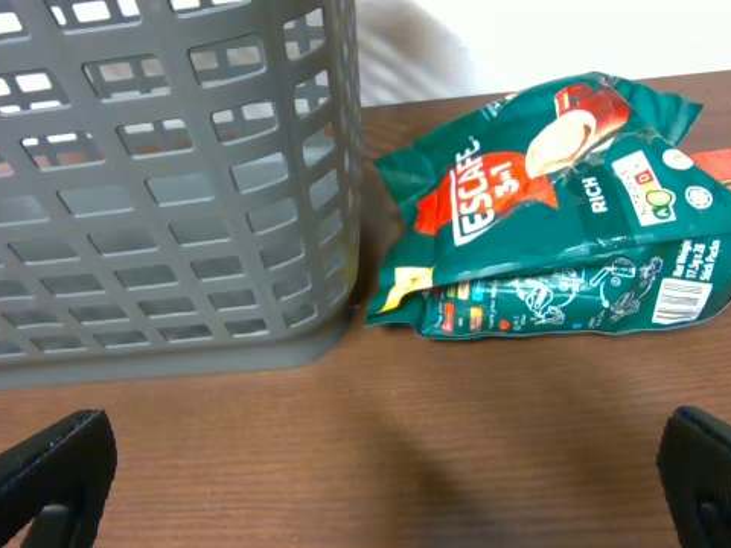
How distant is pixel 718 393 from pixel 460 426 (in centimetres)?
13.8

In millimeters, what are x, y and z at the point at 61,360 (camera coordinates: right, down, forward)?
(-177, 50, 297)

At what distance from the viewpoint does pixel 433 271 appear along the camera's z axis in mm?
282

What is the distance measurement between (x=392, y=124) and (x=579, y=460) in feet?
1.370

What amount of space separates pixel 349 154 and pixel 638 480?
0.689 ft

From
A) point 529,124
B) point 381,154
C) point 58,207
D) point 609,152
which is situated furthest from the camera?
point 381,154

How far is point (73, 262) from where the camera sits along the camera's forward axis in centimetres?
22.7

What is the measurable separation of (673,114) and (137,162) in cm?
35.3

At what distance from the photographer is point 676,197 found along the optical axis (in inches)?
9.33

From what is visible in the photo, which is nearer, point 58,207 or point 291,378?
point 58,207

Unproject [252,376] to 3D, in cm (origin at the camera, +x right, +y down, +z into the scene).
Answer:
(-6.9, 6.3, 30.8)

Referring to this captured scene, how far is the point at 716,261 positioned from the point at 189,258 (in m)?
0.256

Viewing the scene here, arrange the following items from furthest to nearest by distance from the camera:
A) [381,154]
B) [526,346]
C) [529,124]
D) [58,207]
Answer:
[381,154], [529,124], [526,346], [58,207]

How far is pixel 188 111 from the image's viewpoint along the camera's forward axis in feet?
0.576

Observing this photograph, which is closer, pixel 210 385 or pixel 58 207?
pixel 58 207

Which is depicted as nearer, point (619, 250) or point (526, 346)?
point (619, 250)

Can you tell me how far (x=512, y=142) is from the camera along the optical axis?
1.130 ft

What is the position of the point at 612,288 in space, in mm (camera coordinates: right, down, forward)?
(130, 8, 252)

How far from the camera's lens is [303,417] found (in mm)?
280

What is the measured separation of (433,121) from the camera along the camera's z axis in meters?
0.546

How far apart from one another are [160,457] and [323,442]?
9.1 centimetres

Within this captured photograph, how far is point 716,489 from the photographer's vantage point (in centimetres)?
7.6

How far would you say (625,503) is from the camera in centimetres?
21.8
